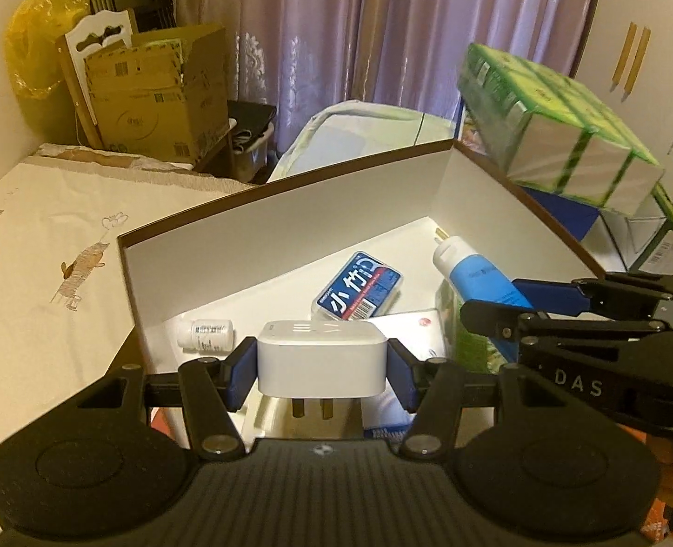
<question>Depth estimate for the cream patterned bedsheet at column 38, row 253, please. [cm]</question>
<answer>Roughly 65 centimeters from the viewpoint.</answer>
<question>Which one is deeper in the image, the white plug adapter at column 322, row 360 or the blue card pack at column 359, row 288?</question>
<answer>The blue card pack sits farther back.</answer>
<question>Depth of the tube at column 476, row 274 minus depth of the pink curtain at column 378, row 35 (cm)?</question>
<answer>Around -90 centimeters, I think.</answer>
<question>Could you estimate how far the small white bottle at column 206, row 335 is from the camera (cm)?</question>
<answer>The depth is 27 centimeters.</answer>
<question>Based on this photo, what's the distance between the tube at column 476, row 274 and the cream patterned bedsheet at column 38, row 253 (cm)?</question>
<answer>It comes to 96 centimeters.</answer>
